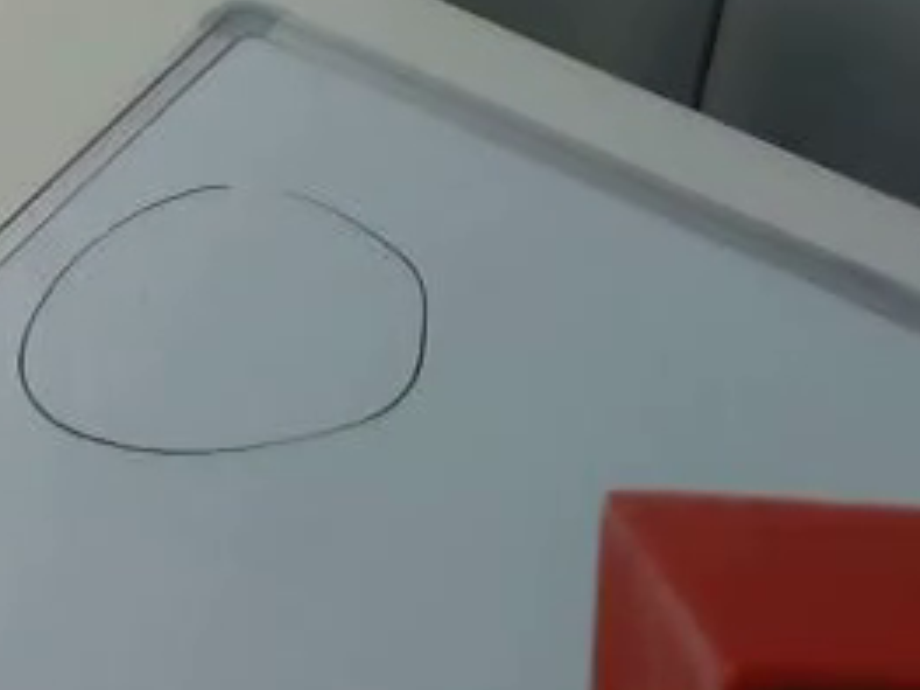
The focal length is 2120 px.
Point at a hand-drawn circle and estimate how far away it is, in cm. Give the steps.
Pixel: (243, 316)
Edge pixels: (29, 320), (425, 320)
Size in pixels = 425 − 29 = 396 px
Actual size ≈ 13.2 cm
Distance from the camera = focal length × actual size ÷ size in pixels = 2120 × 13.2 ÷ 396 = 70.7 cm
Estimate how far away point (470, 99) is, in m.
0.787
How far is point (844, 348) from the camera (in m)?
0.712
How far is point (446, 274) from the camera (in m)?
0.728
